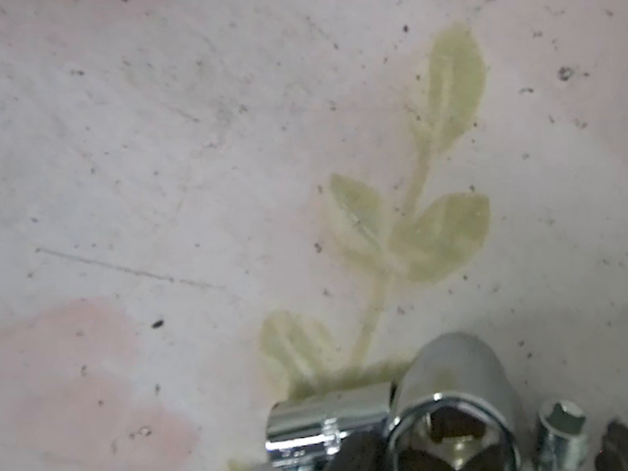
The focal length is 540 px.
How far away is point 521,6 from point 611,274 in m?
0.058

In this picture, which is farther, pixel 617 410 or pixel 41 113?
pixel 41 113

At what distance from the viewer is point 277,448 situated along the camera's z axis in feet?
0.404

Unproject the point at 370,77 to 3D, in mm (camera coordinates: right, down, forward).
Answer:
(12, -31, 115)

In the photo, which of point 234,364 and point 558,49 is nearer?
point 558,49

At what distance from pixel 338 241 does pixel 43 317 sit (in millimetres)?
66

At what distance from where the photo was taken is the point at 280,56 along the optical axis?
4.72 inches

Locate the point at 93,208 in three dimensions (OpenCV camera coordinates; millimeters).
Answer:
(-45, -7, 137)

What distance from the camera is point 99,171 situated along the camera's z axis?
0.444 feet

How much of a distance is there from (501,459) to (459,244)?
0.040 meters

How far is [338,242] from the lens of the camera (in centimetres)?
12.3

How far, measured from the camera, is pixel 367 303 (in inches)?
4.86

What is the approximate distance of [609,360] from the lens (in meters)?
0.110

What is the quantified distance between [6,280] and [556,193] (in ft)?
0.396

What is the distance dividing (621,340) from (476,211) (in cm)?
4.2

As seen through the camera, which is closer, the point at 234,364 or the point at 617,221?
the point at 617,221

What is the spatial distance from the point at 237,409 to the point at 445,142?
0.234 feet

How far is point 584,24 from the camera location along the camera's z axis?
100 mm

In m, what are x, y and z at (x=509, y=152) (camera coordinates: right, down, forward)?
(0.041, -0.016, 0.109)

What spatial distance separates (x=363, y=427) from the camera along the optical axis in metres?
0.117

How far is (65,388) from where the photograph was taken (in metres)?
0.146
